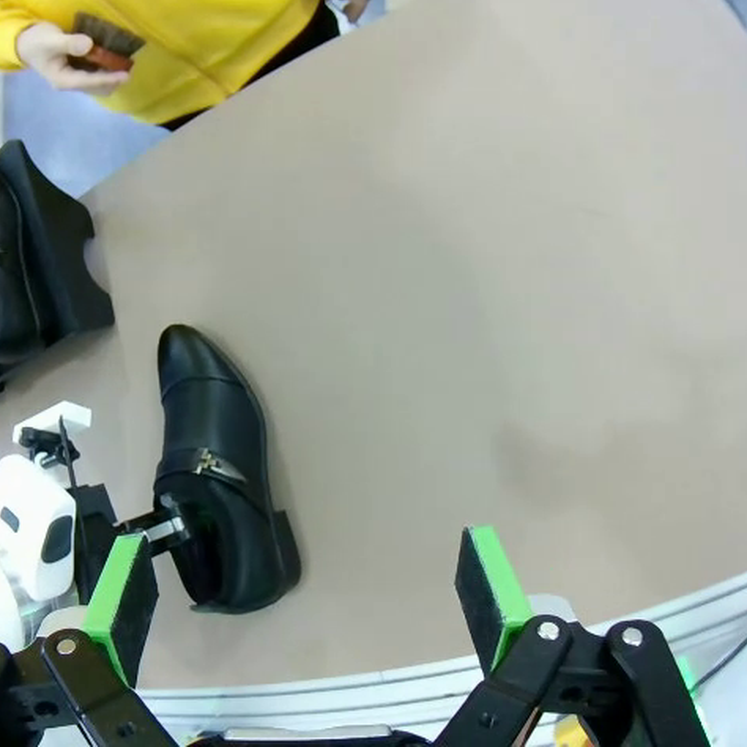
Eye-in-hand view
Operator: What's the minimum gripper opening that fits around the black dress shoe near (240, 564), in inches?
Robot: About 3.9 inches.
